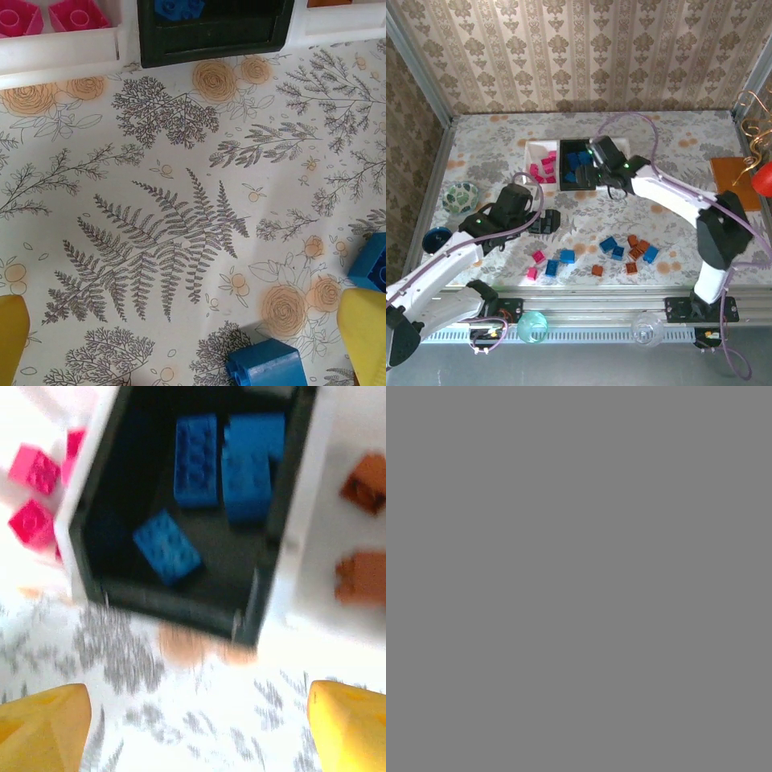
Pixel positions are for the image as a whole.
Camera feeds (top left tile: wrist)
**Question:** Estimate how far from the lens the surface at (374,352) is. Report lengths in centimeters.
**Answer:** 8.0 cm

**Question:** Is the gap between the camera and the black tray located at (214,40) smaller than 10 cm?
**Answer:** No

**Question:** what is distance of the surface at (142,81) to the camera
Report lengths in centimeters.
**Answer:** 24.8 cm

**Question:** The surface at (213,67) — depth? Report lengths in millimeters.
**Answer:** 270 mm

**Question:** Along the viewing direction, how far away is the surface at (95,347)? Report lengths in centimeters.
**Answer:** 20.1 cm

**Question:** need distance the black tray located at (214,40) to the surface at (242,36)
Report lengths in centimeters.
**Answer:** 2.4 cm

